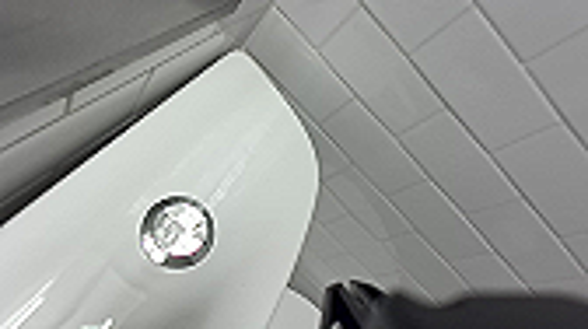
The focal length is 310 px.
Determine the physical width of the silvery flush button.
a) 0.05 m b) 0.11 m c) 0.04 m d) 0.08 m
a
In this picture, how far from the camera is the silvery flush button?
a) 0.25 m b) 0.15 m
a
